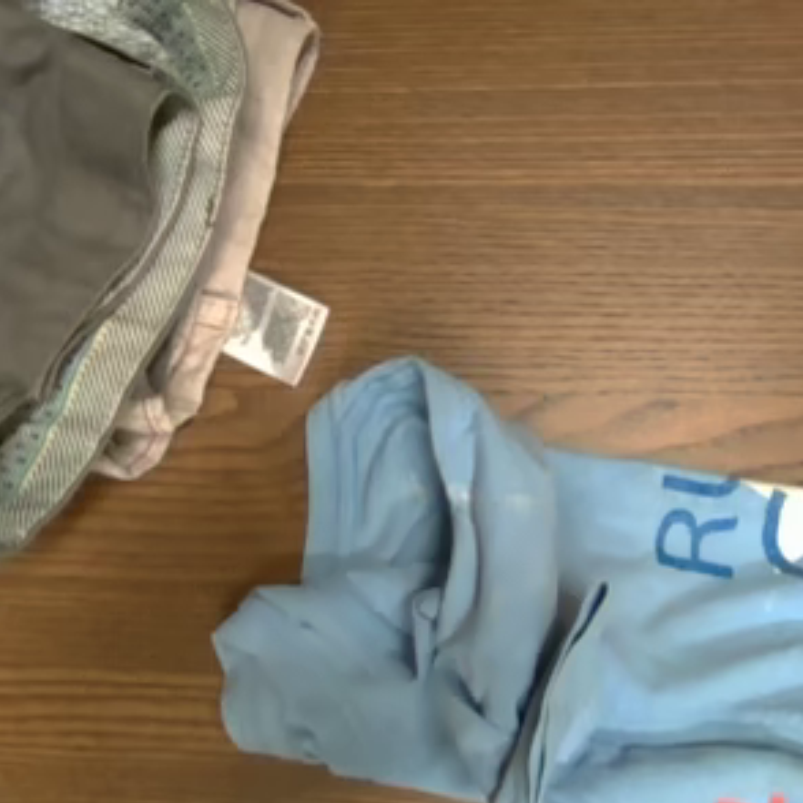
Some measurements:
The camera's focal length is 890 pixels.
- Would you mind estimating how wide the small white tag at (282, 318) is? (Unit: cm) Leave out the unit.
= 3.4
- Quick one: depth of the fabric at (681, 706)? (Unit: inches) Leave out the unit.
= 13.0
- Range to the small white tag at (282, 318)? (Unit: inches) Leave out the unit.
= 14.9
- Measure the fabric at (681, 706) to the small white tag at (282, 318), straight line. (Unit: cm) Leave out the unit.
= 22.4
